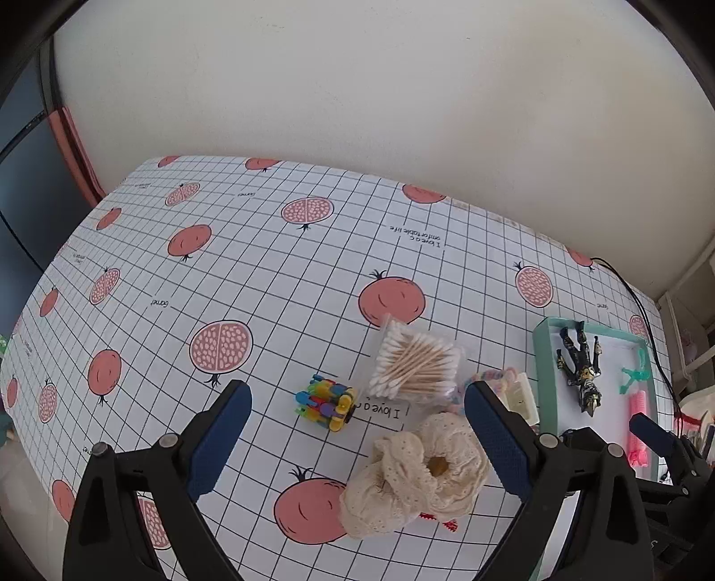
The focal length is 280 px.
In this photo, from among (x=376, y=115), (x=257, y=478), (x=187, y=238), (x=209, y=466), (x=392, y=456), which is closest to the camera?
(x=209, y=466)

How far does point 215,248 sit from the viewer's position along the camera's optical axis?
0.32 metres

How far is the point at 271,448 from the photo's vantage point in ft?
0.68

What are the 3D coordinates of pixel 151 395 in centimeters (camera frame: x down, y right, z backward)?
(9.3, -21.6, -21.8)

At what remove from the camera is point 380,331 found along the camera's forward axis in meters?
0.26

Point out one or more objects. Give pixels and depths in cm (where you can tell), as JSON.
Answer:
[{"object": "pomegranate-print tablecloth", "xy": [268, 268], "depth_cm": 30.7}, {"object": "colourful block toy", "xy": [326, 405], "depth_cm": 19.4}, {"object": "cream lace scrunchie", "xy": [420, 474]}]

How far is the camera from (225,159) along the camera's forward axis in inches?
17.73

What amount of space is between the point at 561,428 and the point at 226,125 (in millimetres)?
789

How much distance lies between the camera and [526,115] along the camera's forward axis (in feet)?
0.94

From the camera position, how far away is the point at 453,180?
435 millimetres

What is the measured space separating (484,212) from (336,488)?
412 mm

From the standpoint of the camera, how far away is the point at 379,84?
0.34 m

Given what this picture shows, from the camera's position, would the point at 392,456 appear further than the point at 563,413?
No

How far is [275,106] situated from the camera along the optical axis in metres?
0.41

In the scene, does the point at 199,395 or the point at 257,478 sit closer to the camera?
the point at 257,478

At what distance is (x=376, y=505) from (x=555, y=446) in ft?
0.43

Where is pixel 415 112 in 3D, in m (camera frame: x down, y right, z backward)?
(-0.320, 0.097, -0.359)

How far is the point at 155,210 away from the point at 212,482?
496mm
